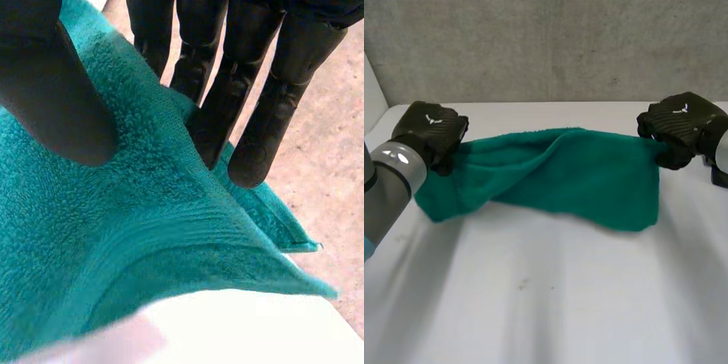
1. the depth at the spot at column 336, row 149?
0.58 metres.
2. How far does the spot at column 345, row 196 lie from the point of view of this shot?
0.57 metres.
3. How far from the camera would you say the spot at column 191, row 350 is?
0.31 metres.
